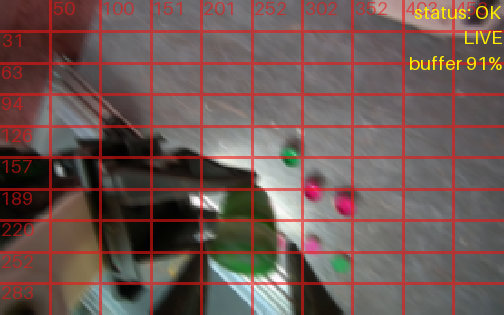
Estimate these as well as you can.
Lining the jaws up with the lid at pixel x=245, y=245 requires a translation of 2 mm left and 16 mm up.
